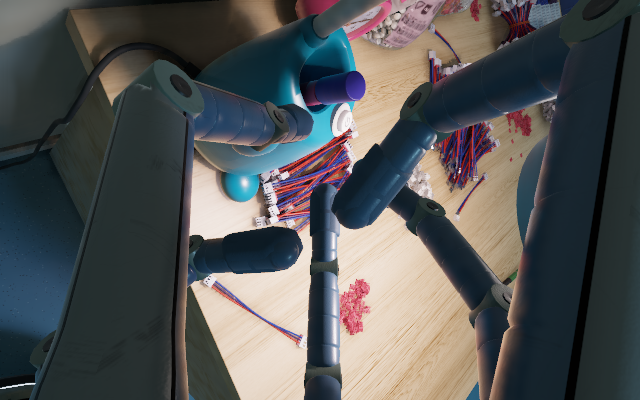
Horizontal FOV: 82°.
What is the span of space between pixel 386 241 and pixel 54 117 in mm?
563

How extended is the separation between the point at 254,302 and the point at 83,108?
12.95 inches

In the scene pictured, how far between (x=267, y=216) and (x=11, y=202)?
30.61 inches

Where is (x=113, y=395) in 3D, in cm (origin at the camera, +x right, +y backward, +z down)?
(-2.1, -3.7, 2.0)

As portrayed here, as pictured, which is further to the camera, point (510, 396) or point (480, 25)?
point (480, 25)

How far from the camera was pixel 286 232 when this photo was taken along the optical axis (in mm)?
123

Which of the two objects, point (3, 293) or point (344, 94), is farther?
point (3, 293)

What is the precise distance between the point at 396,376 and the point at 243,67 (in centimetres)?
41.1

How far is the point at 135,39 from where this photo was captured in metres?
0.273

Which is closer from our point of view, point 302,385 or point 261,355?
point 261,355

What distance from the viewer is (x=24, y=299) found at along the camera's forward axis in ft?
2.661

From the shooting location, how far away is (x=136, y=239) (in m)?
0.050

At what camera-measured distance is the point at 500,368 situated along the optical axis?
4.3cm

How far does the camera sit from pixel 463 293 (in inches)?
4.95

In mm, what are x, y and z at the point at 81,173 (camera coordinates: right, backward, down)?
(-415, -638, -46)

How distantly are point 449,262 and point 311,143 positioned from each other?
13.5 cm

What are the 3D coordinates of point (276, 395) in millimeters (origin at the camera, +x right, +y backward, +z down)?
(-41, -347, 185)

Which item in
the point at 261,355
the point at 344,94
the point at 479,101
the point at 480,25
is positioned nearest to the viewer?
the point at 479,101

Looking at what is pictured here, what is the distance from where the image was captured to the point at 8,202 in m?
0.797

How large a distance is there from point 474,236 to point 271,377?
403mm

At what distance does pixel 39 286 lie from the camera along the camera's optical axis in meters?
0.828

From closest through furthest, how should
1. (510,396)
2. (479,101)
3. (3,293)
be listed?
(510,396) → (479,101) → (3,293)

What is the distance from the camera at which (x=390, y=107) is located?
46.4 centimetres
